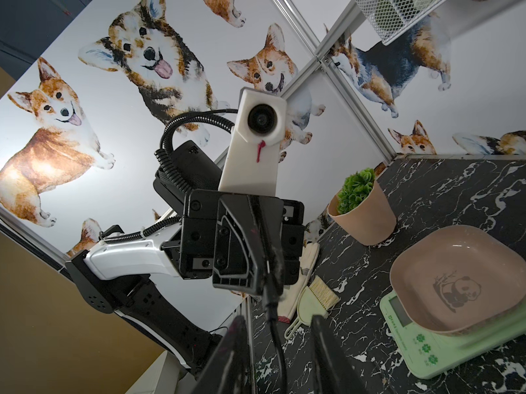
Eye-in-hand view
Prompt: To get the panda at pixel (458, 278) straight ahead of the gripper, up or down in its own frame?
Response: To aim directly at the panda at pixel (458, 278), the end effector must shift, in its own frame, down.

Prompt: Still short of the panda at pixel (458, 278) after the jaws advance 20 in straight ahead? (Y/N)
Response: N.

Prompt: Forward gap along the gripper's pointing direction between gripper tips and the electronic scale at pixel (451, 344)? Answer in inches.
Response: Close to 4.5 in.

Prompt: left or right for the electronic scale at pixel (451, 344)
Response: Pretty sure it's right.

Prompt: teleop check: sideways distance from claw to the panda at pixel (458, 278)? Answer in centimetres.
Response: Around 26.0 cm to the right.

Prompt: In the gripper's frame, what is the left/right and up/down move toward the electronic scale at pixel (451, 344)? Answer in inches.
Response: Move the gripper 8.6 in to the right and 7.6 in down.

